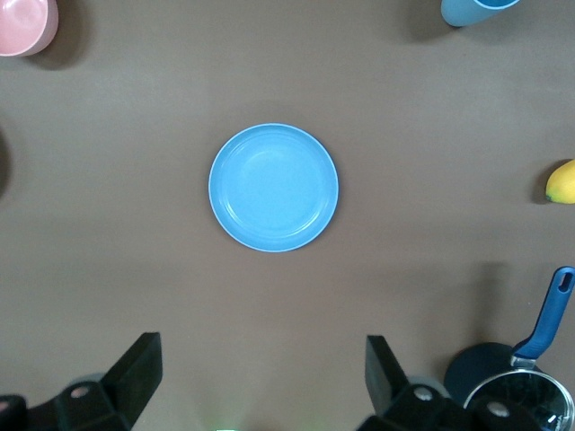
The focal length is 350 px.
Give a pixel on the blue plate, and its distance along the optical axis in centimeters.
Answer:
(274, 187), 55.0 centimeters

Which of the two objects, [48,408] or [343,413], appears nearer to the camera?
[48,408]

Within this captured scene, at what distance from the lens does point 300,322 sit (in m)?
0.60

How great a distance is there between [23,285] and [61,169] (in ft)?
0.74

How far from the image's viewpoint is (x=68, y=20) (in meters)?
0.51

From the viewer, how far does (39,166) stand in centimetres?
55.7

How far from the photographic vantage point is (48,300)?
61.0 cm

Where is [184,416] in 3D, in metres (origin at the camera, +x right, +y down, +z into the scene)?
(-0.200, 0.379, 0.655)

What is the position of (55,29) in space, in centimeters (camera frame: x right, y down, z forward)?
(-33.6, -26.9, 49.3)

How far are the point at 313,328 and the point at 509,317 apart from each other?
339 millimetres

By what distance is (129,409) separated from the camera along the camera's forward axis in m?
0.12

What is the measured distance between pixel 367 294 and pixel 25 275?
1.949 feet

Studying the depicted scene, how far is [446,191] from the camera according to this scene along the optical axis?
21.55 inches

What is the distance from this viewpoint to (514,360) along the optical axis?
53.5cm

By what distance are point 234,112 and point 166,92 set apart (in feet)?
0.35

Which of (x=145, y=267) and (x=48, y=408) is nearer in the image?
(x=48, y=408)

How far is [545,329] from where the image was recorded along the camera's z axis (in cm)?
48.8

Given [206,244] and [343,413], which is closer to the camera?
[206,244]
